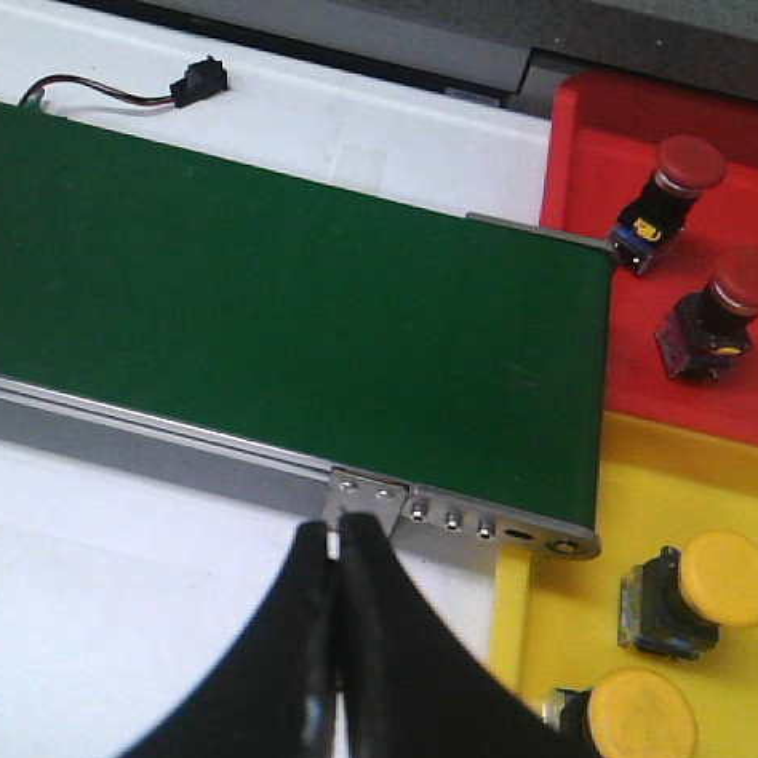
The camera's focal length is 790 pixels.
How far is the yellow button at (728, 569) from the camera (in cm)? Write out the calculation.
Real size ≈ 3.5 cm
Edges: (728, 533), (728, 624)
Apparent size = 624 − 533 = 91 px
Distance from the camera = focal length × real size ÷ apparent size = 790 × 3.5 ÷ 91 = 30.4 cm
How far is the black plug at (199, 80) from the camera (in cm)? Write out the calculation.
Real size ≈ 4.0 cm
Edges: (171, 94), (225, 69)
Apparent size = √((225 − 171)² + (94 − 69)²) = 60 px
Distance from the camera = focal length × real size ÷ apparent size = 790 × 4.0 ÷ 60 = 52.7 cm
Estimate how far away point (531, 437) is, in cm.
33.9
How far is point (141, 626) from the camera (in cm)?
35.2
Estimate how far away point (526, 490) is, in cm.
32.6
